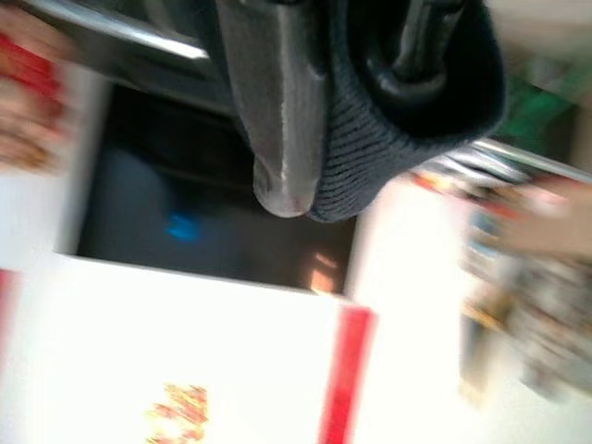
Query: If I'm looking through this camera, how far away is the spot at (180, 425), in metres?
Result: ~1.417 metres
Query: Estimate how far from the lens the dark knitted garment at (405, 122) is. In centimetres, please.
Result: ~8.6 centimetres
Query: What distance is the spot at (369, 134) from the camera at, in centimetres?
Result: ~8.4 centimetres
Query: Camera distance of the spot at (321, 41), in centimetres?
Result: ~6.9 centimetres
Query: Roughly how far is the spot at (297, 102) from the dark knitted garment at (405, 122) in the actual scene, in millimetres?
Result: ~26 millimetres
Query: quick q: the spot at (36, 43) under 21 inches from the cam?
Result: no
